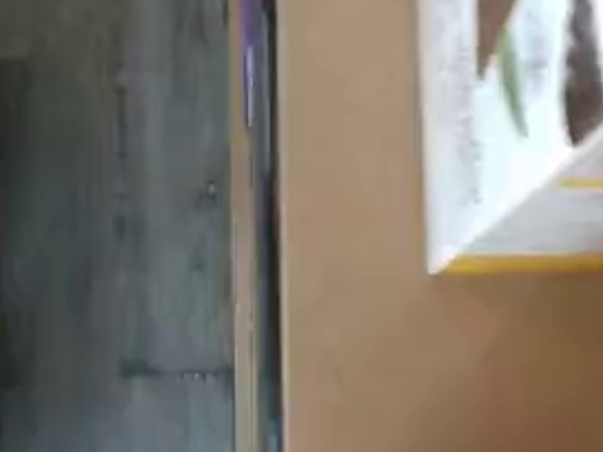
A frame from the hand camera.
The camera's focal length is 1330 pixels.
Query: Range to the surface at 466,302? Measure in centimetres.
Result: about 26.9 centimetres
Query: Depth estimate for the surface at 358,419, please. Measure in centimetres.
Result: about 26.4 centimetres
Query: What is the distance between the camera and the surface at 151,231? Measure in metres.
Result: about 1.010 metres
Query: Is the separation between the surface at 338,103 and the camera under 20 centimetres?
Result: no
